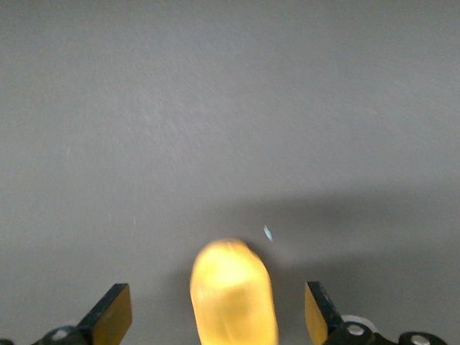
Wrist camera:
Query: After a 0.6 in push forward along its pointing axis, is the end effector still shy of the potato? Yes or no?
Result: Yes.
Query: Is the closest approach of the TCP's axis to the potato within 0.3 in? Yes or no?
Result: No.
